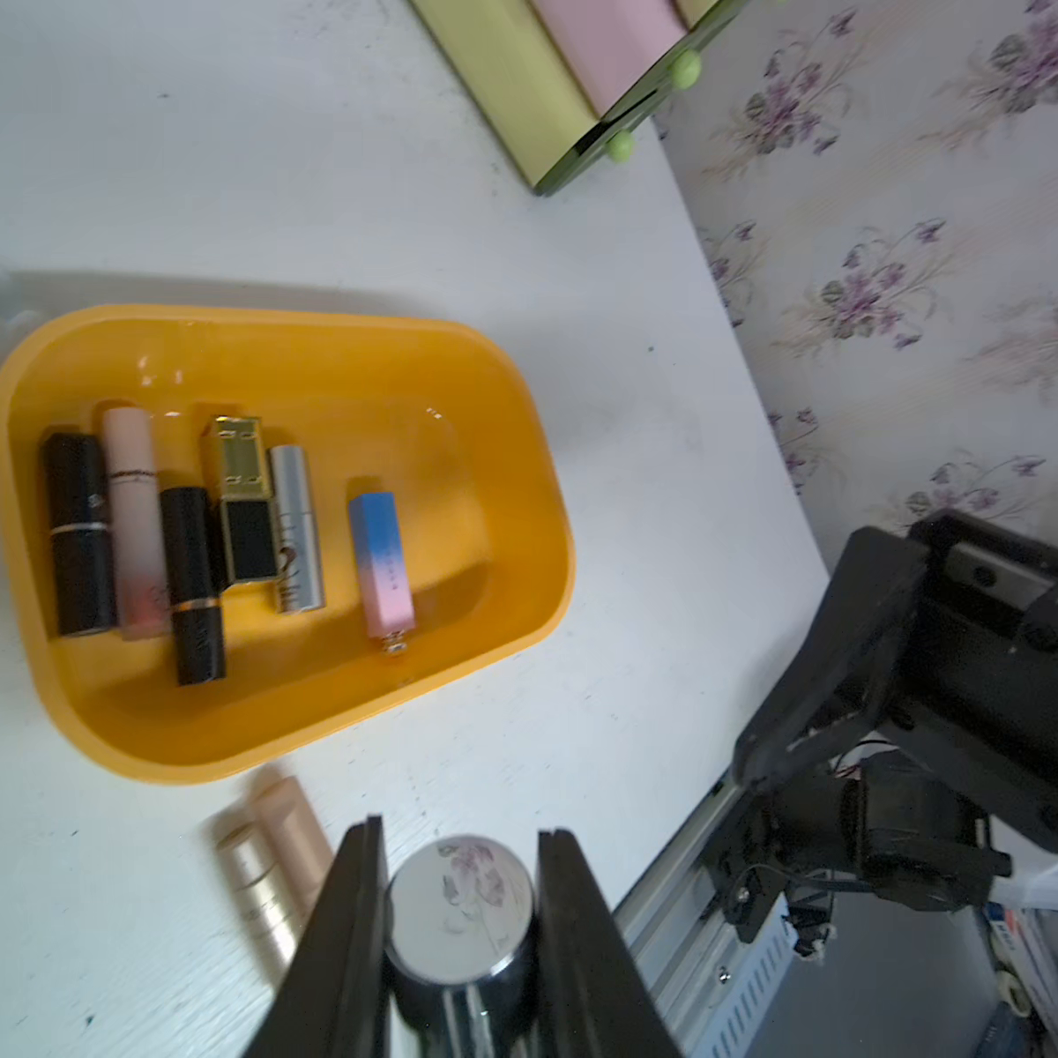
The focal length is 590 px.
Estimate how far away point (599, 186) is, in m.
0.564
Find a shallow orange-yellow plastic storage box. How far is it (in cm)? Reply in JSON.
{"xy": [406, 409], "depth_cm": 36.2}
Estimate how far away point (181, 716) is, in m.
0.249
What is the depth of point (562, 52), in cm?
41.9
